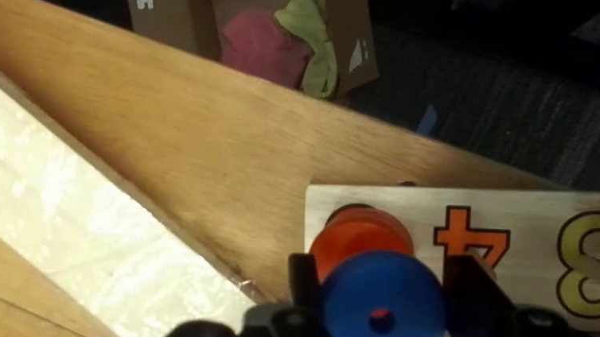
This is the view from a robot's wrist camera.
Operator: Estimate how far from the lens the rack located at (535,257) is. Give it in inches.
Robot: ~8.9 inches
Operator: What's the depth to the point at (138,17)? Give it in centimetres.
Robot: ~92.4 centimetres
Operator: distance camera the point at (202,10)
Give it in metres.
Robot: ~1.042 metres
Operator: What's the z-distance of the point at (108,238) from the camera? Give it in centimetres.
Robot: ~24.1 centimetres
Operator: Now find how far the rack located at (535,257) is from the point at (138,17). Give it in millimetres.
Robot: ~823 millimetres
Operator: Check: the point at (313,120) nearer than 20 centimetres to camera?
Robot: no
